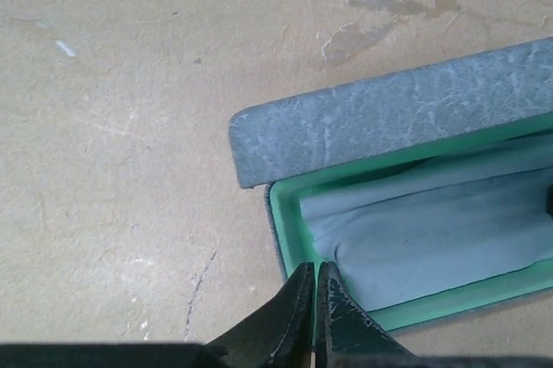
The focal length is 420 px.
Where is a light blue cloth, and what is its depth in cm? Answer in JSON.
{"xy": [451, 223], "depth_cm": 16.5}
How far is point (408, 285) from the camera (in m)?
0.161
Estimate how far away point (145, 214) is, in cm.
16.7
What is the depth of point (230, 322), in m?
0.166
